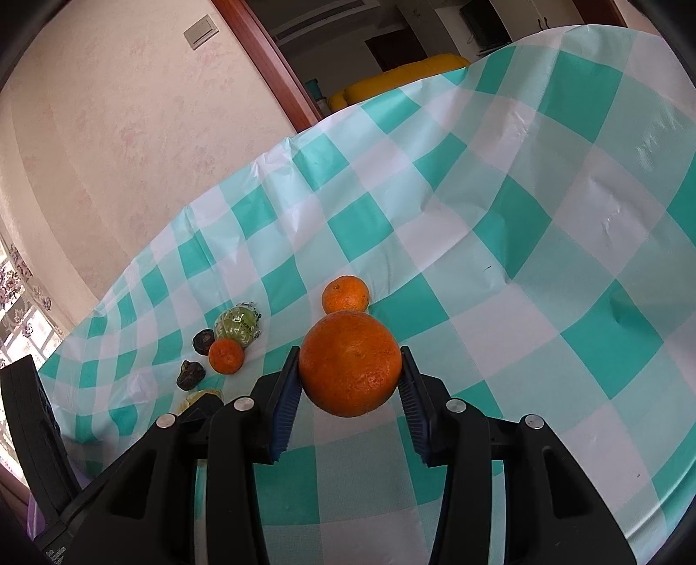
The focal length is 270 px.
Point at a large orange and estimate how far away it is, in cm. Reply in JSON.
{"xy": [349, 353], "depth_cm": 9.9}
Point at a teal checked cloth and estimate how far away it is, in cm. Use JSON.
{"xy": [511, 204], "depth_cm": 16.6}
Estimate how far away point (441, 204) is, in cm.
22.8
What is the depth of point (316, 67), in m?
3.206
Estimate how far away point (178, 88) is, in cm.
48.0
